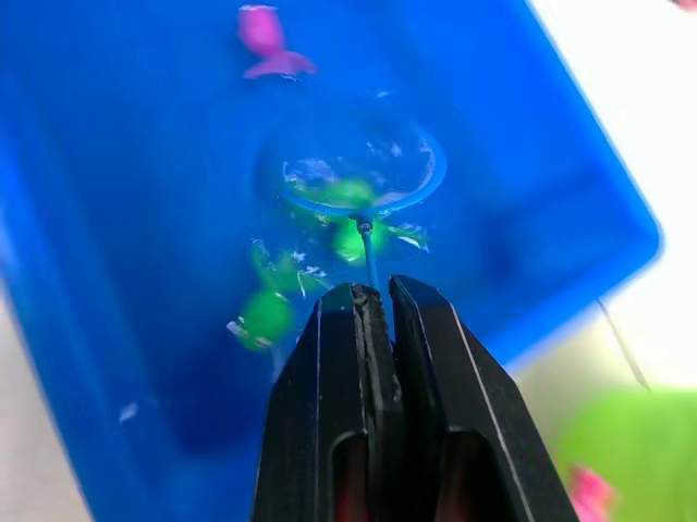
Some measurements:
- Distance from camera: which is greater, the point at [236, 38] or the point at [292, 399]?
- The point at [236, 38]
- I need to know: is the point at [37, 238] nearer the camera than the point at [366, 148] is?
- Yes
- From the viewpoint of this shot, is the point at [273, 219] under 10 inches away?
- Yes
